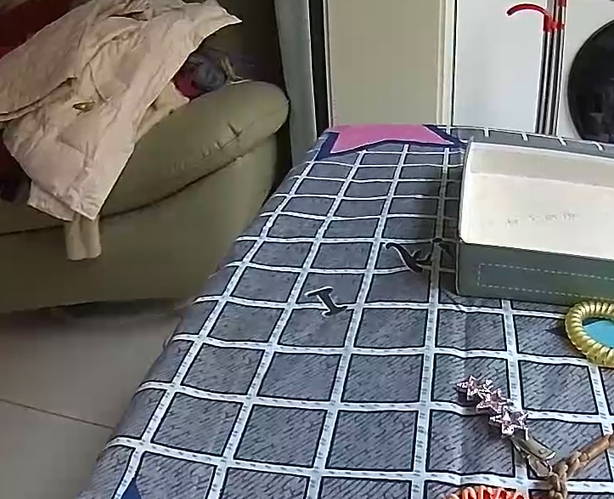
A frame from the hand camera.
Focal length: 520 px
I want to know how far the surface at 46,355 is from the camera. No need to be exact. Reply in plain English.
The distance between the lens and the surface at 46,355 is 125 centimetres.
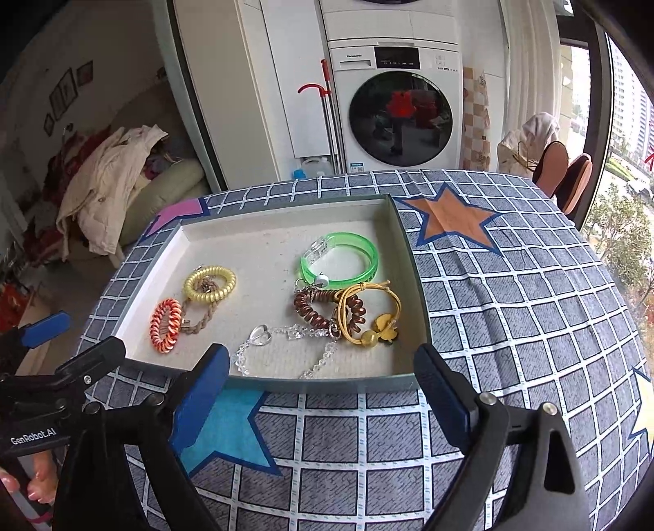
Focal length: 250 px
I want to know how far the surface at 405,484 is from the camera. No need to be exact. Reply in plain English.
The distance between the lens and the surface at 405,484 is 11 centimetres.
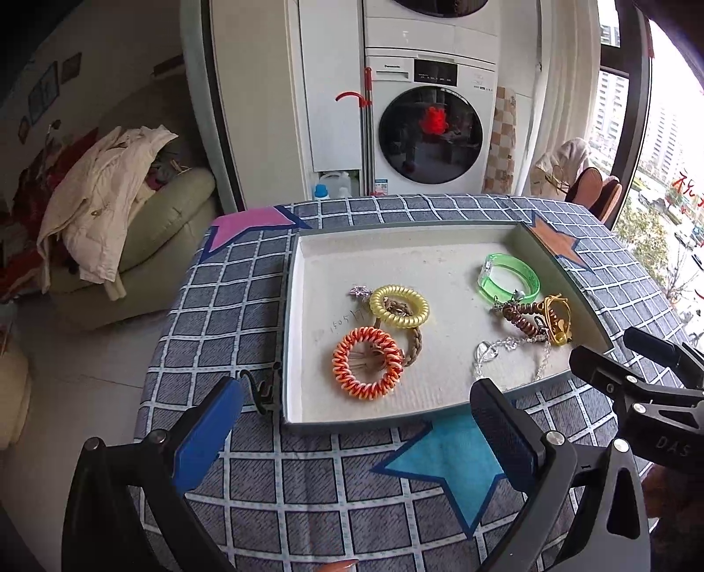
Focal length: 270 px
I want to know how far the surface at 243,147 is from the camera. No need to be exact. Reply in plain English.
The distance between the lens and the surface at 243,147 is 81 centimetres.
